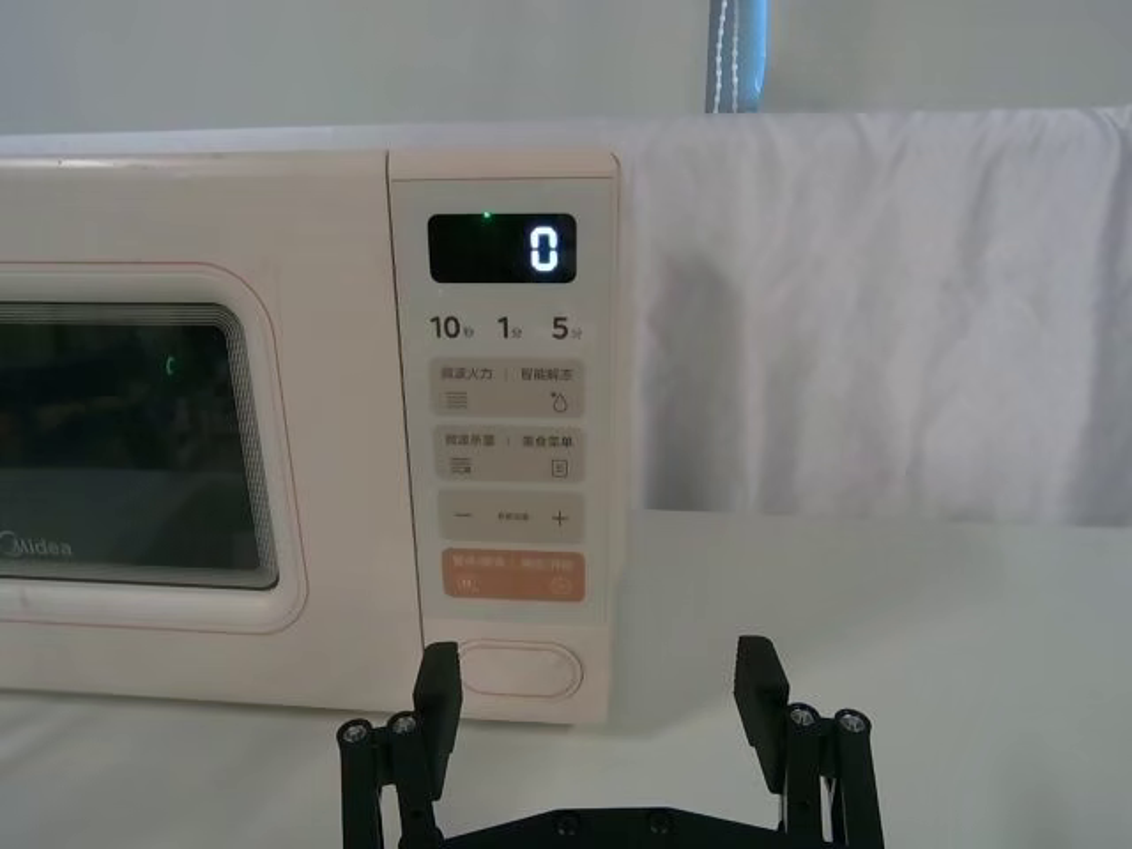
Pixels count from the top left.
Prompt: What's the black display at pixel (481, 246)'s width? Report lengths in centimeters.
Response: about 2.3 cm

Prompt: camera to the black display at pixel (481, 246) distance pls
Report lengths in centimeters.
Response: about 24.7 cm

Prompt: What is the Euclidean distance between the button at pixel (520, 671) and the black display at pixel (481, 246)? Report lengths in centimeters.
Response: about 17.9 cm

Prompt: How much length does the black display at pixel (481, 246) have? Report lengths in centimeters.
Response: about 5.2 cm

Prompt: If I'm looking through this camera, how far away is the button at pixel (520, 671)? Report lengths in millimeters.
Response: about 303 mm

